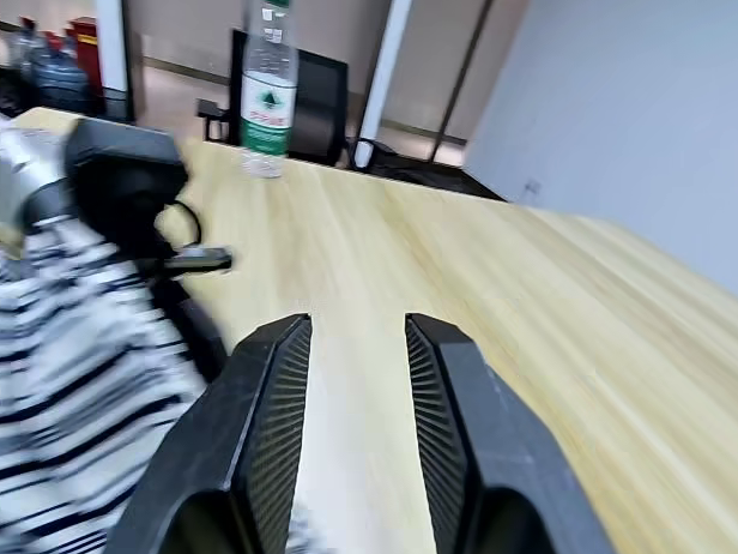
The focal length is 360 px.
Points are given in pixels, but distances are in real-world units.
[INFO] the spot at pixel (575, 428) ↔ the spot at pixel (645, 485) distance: 54 mm
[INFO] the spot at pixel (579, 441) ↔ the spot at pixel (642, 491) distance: 48 mm
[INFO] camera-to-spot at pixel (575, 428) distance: 282 mm
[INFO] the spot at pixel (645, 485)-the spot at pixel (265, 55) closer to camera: The spot at pixel (645, 485)
